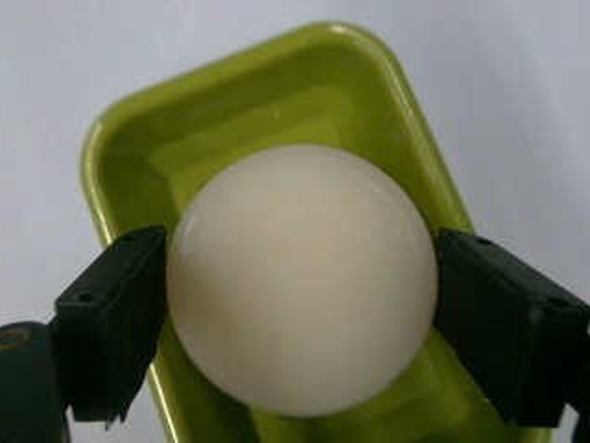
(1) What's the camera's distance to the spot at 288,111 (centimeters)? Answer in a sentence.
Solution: Seen from the camera, the spot at 288,111 lies at a depth of 13.3 centimeters.
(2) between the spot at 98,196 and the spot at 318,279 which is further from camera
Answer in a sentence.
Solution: Depth comparison of the spot at 98,196 and the spot at 318,279: the farther is the spot at 98,196.
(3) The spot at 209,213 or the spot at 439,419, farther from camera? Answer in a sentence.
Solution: Looking at the spot at 209,213 and the spot at 439,419, the one further back is the spot at 439,419.
